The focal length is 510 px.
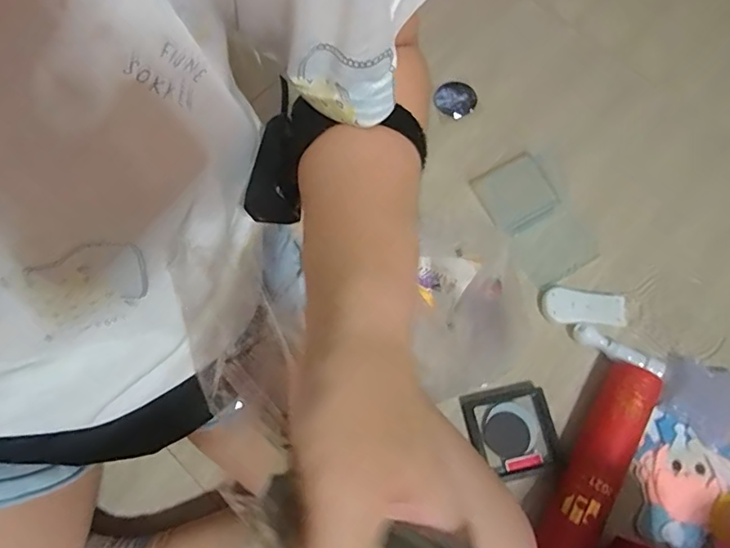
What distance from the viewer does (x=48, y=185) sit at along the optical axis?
20.1cm

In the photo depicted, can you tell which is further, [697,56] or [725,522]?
[697,56]

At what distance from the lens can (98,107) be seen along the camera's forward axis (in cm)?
17.9

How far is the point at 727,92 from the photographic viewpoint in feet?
2.437

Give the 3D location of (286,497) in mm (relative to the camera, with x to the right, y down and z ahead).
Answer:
(-27, 75, 171)

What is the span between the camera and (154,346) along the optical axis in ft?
1.024

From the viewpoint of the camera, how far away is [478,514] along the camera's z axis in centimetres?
15.8

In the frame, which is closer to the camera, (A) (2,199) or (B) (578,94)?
(A) (2,199)

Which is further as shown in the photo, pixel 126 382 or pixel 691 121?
pixel 691 121

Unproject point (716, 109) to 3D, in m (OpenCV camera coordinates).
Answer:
(0.505, -0.237, 0.739)

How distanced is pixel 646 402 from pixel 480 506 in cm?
46.7

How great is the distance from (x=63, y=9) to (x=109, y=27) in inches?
0.51

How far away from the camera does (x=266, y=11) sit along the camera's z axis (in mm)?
222

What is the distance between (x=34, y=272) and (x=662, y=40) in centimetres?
86.7

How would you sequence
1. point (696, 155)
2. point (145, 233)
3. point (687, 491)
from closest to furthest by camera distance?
point (145, 233) < point (687, 491) < point (696, 155)

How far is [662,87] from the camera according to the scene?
75.2 centimetres

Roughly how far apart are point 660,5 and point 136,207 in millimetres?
848

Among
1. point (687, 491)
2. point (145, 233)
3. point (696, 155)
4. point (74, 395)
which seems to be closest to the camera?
point (145, 233)

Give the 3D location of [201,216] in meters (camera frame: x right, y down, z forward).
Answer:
(-0.081, -0.029, 0.250)

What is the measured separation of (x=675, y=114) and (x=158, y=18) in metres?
0.793

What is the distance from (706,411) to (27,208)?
0.657 metres

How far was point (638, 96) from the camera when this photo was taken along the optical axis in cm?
76.1

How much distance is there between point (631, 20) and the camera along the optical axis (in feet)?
2.505
